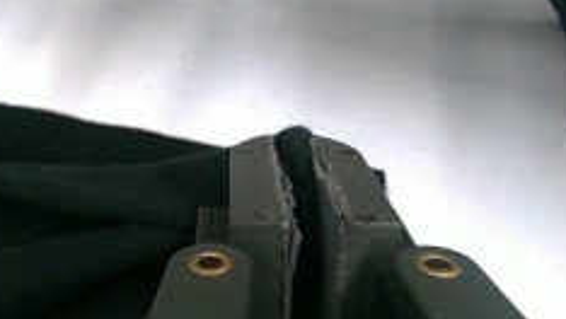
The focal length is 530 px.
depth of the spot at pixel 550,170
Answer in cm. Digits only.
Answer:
18.1
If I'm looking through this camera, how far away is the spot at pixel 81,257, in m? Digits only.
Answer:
0.130
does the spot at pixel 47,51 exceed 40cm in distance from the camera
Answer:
no
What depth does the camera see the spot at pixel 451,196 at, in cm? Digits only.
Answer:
17.3
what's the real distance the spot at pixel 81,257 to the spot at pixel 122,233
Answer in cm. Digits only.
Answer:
1.5
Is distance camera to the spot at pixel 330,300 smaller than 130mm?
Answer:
yes
